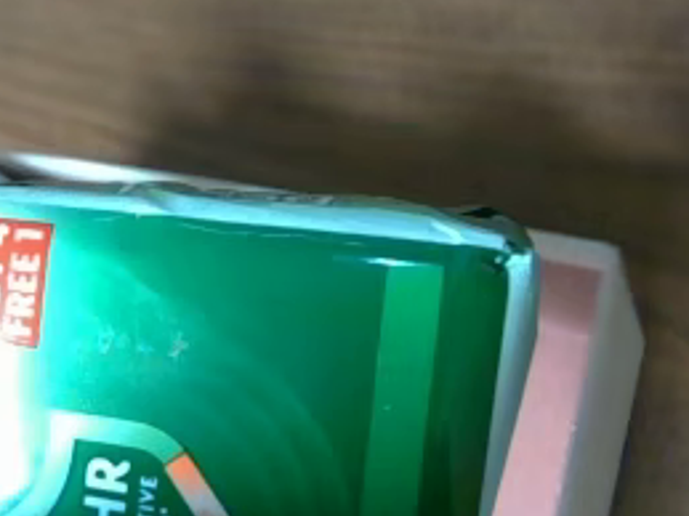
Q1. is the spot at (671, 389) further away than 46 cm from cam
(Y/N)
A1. N

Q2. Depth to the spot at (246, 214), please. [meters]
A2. 0.069

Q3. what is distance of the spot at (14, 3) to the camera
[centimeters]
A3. 36.2

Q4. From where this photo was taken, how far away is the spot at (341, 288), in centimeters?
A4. 6.8

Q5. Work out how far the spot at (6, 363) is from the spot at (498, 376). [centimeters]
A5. 4.0

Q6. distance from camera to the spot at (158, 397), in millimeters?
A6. 70

